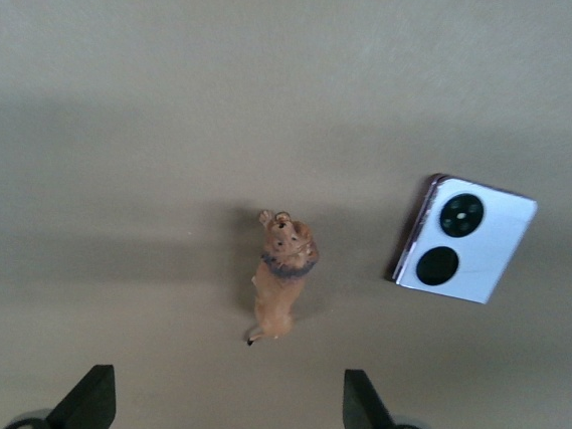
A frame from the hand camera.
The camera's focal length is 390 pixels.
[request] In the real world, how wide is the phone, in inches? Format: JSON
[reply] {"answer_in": 3}
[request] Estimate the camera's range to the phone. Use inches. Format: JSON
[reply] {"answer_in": 11}
